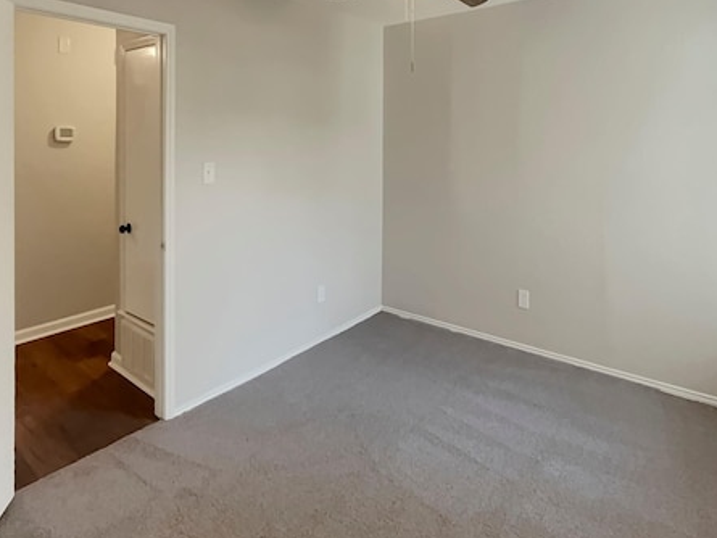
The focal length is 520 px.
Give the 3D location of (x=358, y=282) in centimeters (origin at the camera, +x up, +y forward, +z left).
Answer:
(-11, 436, -1)

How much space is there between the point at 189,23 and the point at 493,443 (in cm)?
269

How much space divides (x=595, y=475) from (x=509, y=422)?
553 mm

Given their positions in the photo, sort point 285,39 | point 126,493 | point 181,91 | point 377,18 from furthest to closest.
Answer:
point 377,18 > point 285,39 > point 181,91 > point 126,493

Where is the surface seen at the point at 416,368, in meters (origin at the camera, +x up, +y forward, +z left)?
(-0.67, 3.52, -0.40)

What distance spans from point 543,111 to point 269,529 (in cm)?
294

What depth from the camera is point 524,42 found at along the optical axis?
11.3 feet

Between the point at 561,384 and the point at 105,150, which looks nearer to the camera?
the point at 561,384

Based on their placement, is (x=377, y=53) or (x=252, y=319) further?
(x=377, y=53)

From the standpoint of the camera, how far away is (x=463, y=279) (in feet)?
13.3

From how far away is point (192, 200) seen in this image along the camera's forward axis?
2.94m

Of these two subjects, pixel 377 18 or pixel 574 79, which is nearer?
pixel 574 79

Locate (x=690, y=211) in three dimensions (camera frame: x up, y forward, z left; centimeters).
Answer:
(33, 289, -191)

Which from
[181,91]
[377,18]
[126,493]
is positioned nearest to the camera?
[126,493]

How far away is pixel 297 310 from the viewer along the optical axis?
3775 millimetres

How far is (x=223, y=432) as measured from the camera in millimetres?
2760

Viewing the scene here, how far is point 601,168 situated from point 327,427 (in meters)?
2.29

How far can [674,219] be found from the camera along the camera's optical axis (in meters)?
2.95

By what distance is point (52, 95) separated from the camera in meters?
4.16

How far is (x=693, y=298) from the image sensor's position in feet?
9.63

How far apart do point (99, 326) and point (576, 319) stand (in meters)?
3.85

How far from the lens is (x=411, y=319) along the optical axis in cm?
440

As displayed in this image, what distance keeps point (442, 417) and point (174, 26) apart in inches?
98.6
